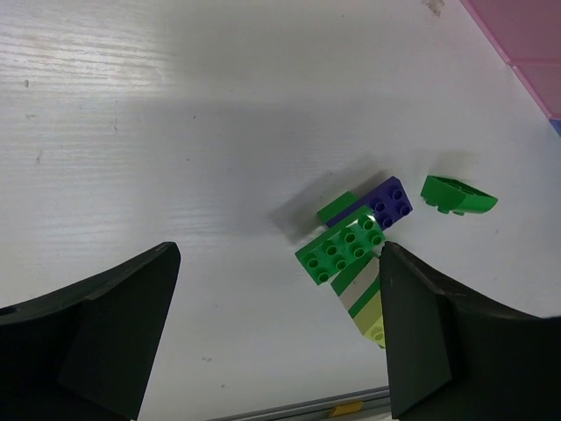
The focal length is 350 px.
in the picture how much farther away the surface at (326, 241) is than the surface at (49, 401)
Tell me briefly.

Close to 178 millimetres.

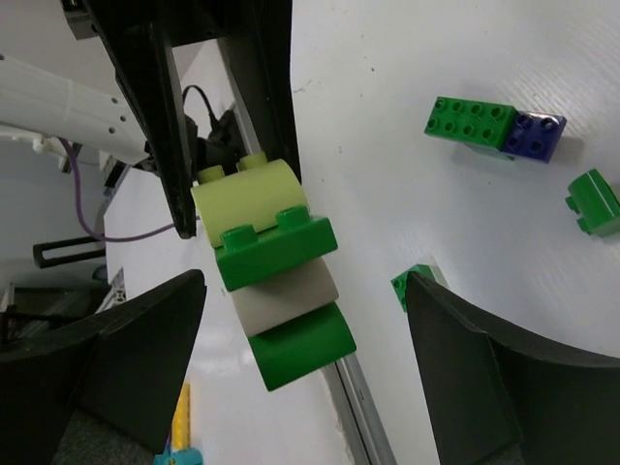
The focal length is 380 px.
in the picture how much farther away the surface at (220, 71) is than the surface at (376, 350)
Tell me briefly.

Close to 276 millimetres.

